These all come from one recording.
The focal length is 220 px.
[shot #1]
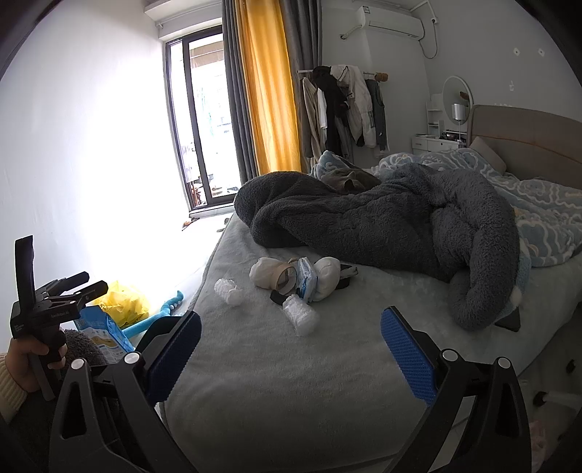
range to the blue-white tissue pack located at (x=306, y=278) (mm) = 344
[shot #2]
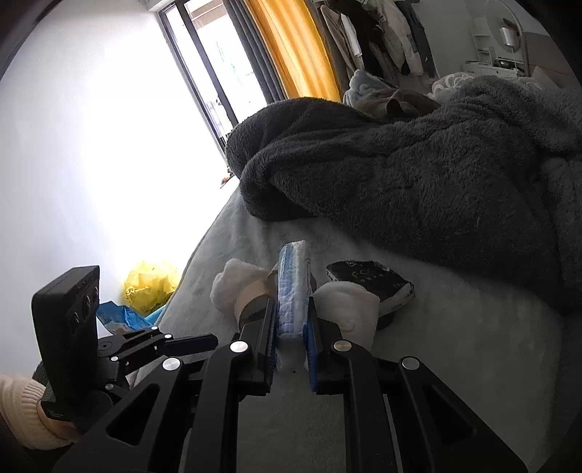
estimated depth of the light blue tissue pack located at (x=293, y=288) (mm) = 125
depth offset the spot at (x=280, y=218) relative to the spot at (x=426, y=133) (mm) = 134
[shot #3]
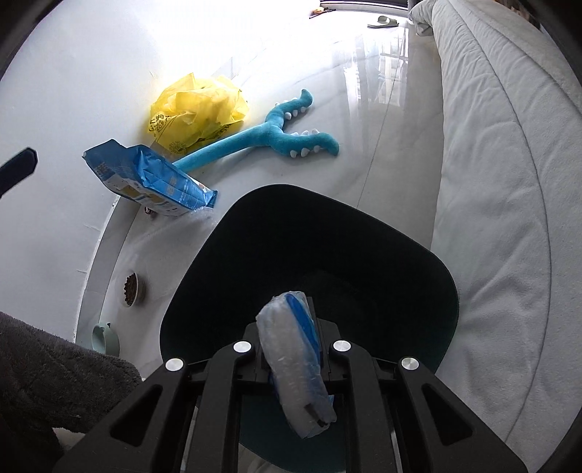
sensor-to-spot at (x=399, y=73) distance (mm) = 578
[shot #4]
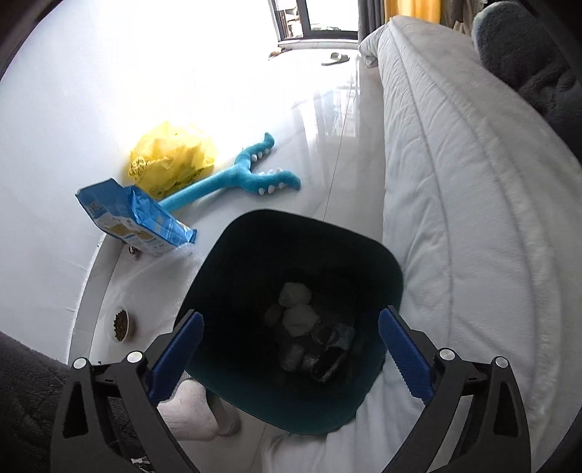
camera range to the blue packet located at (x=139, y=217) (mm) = 402
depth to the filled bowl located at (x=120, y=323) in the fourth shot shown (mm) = 523
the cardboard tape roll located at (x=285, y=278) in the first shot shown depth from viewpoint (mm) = 412
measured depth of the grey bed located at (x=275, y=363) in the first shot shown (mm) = 259
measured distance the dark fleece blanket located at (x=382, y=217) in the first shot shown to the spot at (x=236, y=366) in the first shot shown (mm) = 399
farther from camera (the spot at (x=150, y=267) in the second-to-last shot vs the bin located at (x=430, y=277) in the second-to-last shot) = spot at (x=150, y=267) in the second-to-last shot
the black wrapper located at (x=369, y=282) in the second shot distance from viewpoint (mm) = 177
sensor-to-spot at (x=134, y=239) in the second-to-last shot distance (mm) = 626
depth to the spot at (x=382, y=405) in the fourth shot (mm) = 126
